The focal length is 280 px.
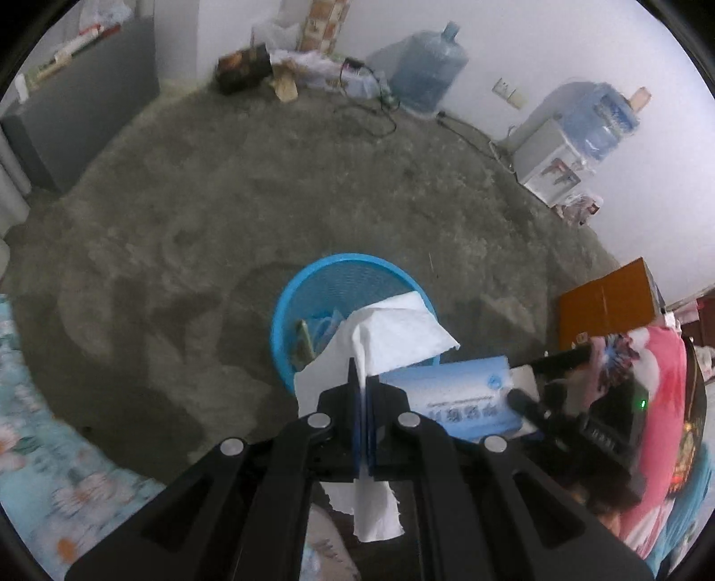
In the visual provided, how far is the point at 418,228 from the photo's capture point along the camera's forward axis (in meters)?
0.783

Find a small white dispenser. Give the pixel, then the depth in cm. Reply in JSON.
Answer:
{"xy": [550, 161], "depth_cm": 93.3}

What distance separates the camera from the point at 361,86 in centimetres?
88.1

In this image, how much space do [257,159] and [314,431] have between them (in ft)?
2.651

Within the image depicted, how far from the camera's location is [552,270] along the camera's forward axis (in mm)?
986

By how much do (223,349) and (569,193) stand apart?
1.595 m

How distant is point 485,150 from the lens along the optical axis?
43.81 inches

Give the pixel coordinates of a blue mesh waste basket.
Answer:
(313, 277)

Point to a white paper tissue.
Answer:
(393, 333)

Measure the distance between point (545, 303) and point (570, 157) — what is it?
0.702 metres

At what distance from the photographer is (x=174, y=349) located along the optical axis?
0.484m

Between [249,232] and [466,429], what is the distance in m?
0.607

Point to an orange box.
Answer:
(608, 304)

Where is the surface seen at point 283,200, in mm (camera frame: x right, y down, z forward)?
(-192, -260, 671)

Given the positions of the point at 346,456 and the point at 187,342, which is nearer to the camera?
the point at 346,456

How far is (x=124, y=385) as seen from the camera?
417mm

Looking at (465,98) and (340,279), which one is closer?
(340,279)

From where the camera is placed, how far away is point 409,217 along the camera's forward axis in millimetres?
787

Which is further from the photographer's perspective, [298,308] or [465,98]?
[465,98]

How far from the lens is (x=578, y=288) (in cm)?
84.7

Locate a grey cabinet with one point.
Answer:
(81, 125)

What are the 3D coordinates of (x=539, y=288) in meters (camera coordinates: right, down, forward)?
(0.708, -0.049, 0.913)
